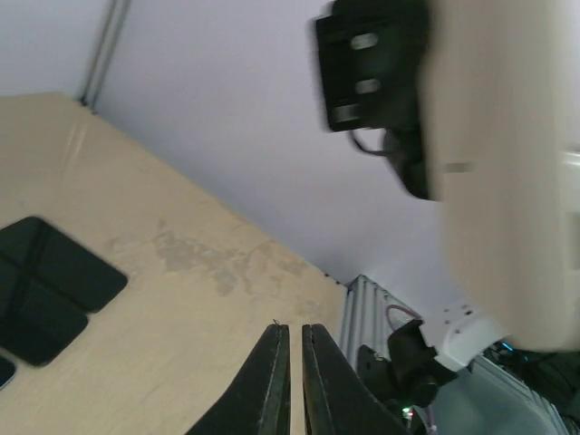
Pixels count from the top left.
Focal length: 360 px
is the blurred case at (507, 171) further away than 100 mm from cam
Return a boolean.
false

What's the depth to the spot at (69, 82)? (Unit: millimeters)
717 mm

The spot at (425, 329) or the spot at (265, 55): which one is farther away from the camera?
the spot at (265, 55)

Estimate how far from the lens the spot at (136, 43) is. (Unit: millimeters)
709 mm

